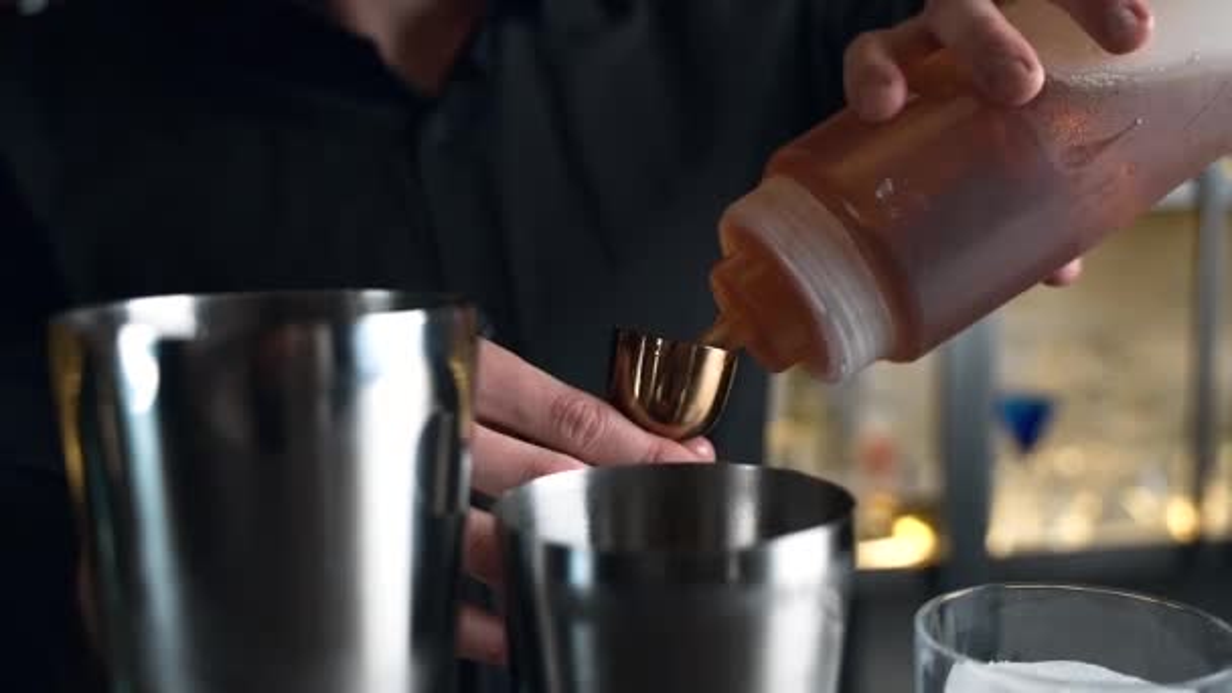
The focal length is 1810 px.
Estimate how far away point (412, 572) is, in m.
0.407
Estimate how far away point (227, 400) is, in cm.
38.8
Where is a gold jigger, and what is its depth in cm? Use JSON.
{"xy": [669, 383], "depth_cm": 58.3}
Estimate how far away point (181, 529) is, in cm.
39.3
